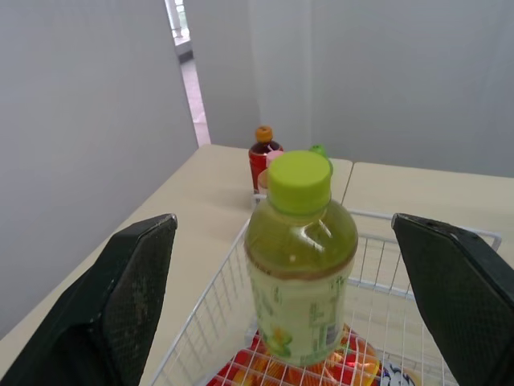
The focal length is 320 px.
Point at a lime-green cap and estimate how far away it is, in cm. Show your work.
Location: (299, 174)
Opposite edges: (299, 150), (299, 214)
Span in pixels = 214 - 150 = 64 px
Physical span ≈ 2.9 cm
Depth = focal length * physical span / span in pixels = 320 * 2.9 / 64 = 14.5 cm
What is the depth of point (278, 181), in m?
0.131
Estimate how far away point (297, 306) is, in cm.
15.0
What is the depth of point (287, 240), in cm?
13.9
